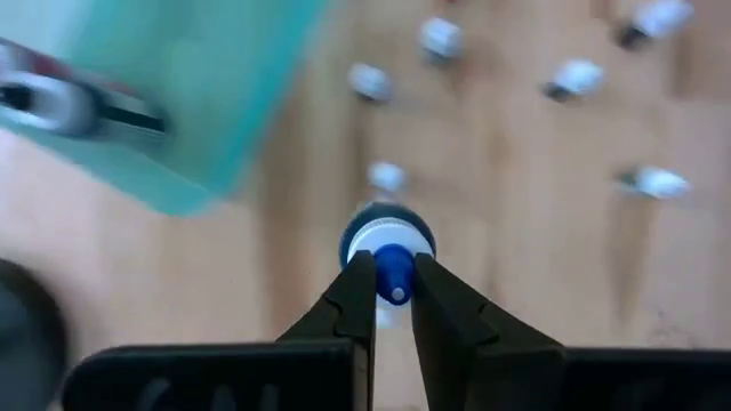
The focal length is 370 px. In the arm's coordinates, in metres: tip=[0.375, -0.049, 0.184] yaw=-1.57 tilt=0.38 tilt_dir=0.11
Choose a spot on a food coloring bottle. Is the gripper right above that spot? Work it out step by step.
Food coloring bottle: pixel (390, 238)
Going straight down, the gripper lands at: (402, 273)
Offset right in the picture ~ -0.004 m
Offset up in the picture ~ 0.010 m
Picture right, in the arm's axes = (cos(yaw), sin(yaw)) = (cos(-1.57), sin(-1.57)) = (0.001, -1.000)
Picture up, in the arm's axes = (-sin(yaw), cos(yaw)) = (1.000, 0.001)
Move = offset right * picture right + offset up * picture up = -0.004 * (0.001, -1.000) + 0.010 * (1.000, 0.001) = (0.010, 0.004) m
Target = tip + move = (0.375, -0.049) + (0.010, 0.004) = (0.385, -0.045) m
Length of the move = sqrt(0.010**2 + 0.004**2) = 0.011 m
Lined up (within 0.02 m)? 0.011 < 0.02, so yes
